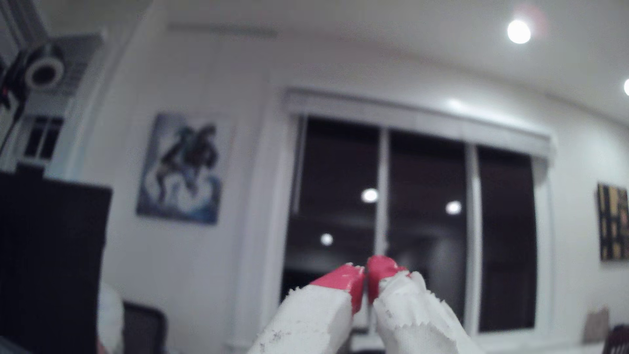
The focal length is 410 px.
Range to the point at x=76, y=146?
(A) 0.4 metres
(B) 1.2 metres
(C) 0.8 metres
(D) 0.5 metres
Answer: (B) 1.2 metres
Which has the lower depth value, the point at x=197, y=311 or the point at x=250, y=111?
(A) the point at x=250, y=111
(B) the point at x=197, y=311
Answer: (B) the point at x=197, y=311
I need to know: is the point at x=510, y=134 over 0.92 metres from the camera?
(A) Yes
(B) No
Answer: (A) Yes
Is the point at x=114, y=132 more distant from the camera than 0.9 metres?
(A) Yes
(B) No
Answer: (A) Yes
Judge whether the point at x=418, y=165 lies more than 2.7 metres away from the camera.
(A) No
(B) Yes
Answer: (A) No
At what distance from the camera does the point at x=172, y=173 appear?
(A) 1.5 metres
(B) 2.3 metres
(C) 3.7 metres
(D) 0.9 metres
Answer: (A) 1.5 metres
